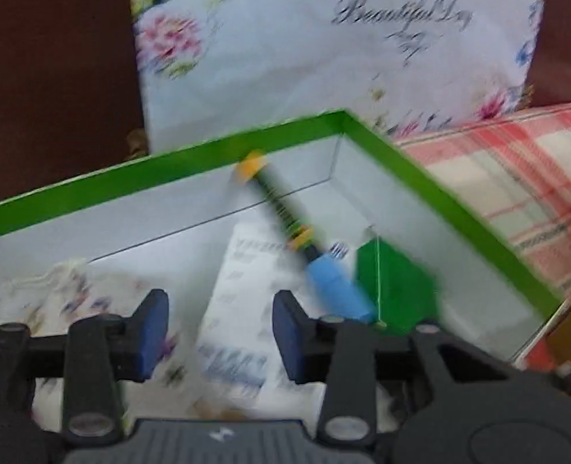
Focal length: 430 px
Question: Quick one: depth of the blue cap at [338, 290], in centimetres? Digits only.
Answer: 21.3

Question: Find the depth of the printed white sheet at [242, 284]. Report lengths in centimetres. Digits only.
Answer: 23.0

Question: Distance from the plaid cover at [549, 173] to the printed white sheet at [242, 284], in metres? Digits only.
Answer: 0.376

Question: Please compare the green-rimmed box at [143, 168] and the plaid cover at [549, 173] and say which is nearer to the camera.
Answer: green-rimmed box

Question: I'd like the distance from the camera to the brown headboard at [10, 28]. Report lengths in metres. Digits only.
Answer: 0.212

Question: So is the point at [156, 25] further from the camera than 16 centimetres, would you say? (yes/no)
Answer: Yes.

